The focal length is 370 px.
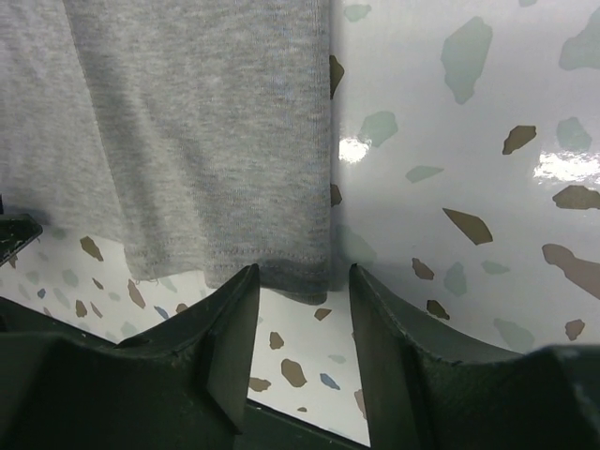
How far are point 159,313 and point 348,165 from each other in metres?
0.158

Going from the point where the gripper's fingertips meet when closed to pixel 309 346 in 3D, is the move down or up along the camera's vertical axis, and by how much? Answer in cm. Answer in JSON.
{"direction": "down", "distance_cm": 3.9}

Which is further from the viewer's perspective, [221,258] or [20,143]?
[20,143]

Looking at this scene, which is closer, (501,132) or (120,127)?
(501,132)

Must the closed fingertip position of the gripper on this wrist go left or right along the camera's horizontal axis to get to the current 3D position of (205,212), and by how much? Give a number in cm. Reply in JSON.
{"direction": "left", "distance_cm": 4.3}

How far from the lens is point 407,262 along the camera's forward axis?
140 millimetres

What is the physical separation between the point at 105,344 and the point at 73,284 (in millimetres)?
52

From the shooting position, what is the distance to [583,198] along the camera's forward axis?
0.349 ft

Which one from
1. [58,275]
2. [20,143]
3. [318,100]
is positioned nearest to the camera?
[318,100]

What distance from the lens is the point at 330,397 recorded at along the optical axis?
0.621 feet

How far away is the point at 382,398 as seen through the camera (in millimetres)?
88

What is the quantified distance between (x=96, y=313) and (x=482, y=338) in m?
0.251

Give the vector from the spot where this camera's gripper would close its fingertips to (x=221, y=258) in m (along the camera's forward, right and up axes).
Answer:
(0.016, -0.037, 0.006)

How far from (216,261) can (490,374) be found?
0.460ft

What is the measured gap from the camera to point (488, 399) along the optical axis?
1.73 inches

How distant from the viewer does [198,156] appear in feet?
0.504

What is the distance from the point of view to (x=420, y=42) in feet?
0.355

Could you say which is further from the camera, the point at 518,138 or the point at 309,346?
the point at 309,346

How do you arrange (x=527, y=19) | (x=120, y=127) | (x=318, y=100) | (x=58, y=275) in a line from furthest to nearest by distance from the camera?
(x=58, y=275), (x=120, y=127), (x=318, y=100), (x=527, y=19)

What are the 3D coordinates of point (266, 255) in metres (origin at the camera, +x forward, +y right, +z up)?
(0.156, -0.017, -0.010)

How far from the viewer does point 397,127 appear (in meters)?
0.121

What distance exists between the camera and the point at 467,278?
132 millimetres

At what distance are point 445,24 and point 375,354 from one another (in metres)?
0.094

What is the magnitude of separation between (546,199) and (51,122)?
0.747 ft

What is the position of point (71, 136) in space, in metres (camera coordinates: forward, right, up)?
(0.189, -0.122, 0.049)

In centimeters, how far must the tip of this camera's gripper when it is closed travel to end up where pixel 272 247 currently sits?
1.8

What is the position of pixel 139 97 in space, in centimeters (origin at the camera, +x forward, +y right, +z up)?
(15.6, -7.2, 5.7)
